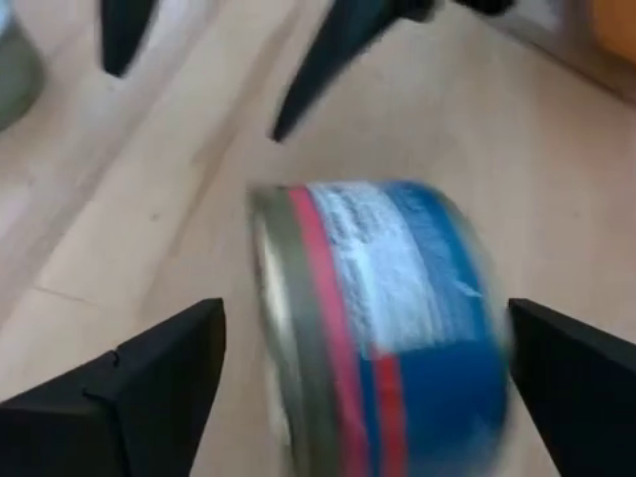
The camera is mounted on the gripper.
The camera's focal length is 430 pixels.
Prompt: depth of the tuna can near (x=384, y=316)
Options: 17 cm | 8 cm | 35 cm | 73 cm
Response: 8 cm

